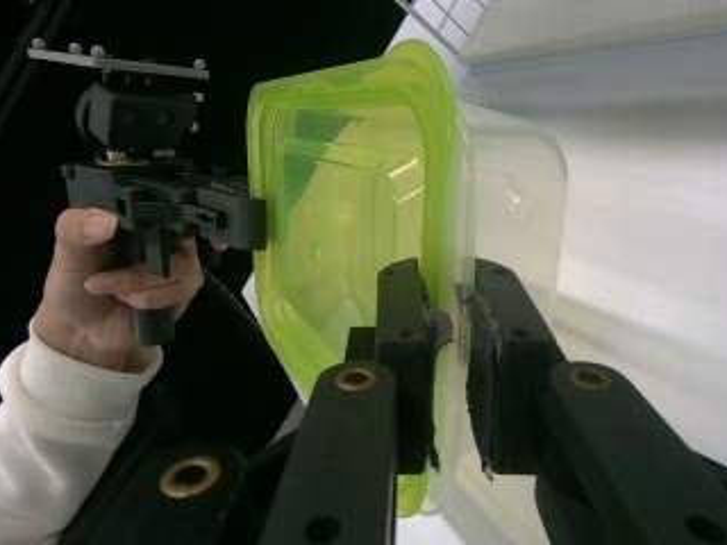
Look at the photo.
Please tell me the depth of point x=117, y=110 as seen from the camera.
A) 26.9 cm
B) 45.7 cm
A) 26.9 cm
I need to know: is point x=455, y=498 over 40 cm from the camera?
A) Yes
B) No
B) No
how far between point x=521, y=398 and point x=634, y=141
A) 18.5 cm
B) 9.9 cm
A) 18.5 cm
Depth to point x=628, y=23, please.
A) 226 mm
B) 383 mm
A) 226 mm
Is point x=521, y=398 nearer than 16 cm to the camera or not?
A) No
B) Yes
B) Yes
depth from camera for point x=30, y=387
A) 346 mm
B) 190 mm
A) 346 mm
